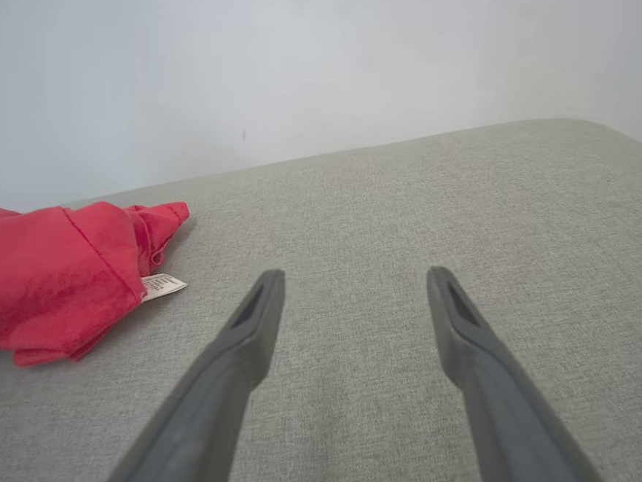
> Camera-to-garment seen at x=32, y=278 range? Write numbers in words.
Twenty centimetres.
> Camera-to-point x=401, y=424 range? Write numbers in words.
Fifteen centimetres.
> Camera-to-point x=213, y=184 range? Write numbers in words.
Forty-two centimetres.
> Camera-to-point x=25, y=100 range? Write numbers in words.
Fifty-nine centimetres.
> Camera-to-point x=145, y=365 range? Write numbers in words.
Twenty centimetres.
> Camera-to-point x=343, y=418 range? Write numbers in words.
Sixteen centimetres.
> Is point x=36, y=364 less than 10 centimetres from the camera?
No.
